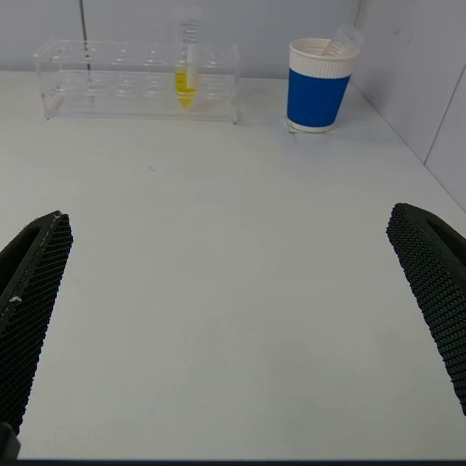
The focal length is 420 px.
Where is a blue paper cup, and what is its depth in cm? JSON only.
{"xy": [319, 72], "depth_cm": 45.3}
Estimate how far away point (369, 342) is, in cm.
26.6
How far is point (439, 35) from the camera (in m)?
0.428
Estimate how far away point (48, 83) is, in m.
0.520
